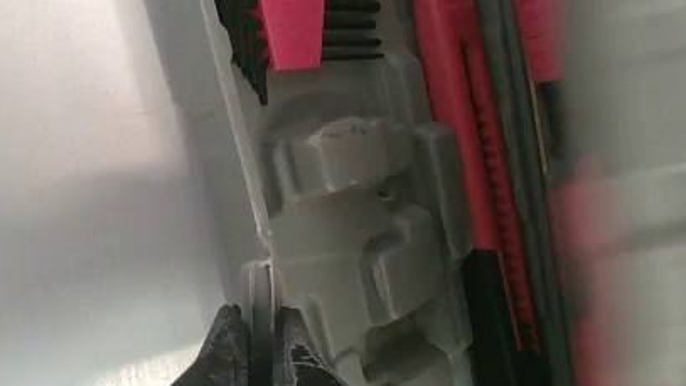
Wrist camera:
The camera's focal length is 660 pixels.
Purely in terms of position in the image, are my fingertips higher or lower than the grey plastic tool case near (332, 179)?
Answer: lower
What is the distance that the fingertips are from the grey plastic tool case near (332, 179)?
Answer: 40mm
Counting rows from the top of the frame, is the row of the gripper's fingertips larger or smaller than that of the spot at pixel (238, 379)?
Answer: smaller
